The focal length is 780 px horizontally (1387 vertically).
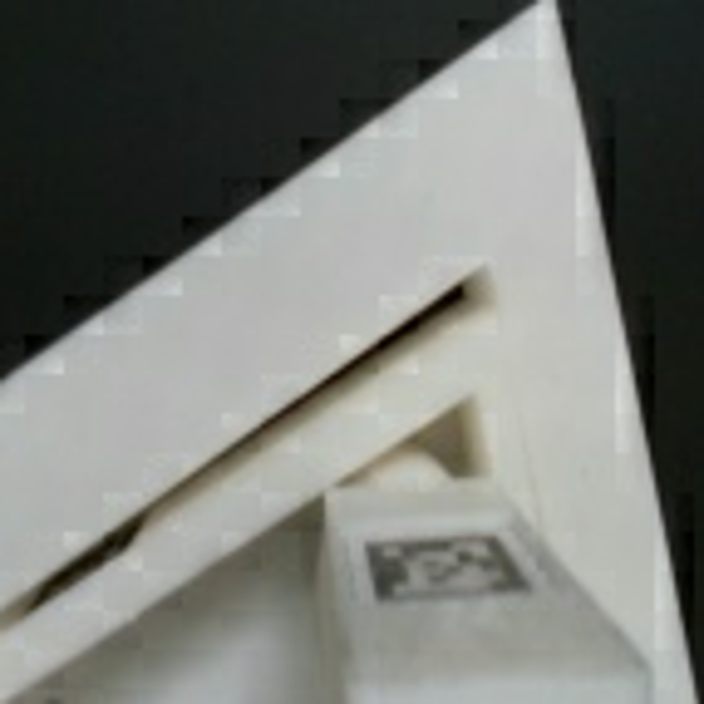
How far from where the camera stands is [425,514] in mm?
123

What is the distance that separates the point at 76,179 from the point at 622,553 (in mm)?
111

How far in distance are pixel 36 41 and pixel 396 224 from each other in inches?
3.02

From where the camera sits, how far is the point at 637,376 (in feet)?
0.541

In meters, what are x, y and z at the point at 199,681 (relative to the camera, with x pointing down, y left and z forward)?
(0.038, 0.031, 0.158)

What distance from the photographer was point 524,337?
132 millimetres

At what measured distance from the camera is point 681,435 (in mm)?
166

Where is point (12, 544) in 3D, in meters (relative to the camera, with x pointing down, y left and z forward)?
(0.018, 0.056, 0.129)

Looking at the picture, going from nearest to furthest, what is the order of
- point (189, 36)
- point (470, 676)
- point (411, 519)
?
point (470, 676) → point (411, 519) → point (189, 36)

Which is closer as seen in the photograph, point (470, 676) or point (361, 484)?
point (470, 676)

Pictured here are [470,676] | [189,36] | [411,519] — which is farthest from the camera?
[189,36]

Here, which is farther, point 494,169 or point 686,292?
point 686,292

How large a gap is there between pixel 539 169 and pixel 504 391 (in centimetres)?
2.2

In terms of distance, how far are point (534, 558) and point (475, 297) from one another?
0.033 m

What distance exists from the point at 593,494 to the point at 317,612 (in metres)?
0.056

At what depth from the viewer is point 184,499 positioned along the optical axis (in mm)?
132

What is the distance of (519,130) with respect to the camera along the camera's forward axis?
0.131 metres

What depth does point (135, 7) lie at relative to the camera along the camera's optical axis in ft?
0.508

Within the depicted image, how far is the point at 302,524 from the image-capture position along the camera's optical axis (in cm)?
15.8

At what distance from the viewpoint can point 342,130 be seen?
0.519 ft

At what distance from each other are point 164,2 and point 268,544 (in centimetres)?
6.4

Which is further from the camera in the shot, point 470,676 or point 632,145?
point 632,145

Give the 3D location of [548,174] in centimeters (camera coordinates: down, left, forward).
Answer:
(-1.7, -3.3, 13.2)
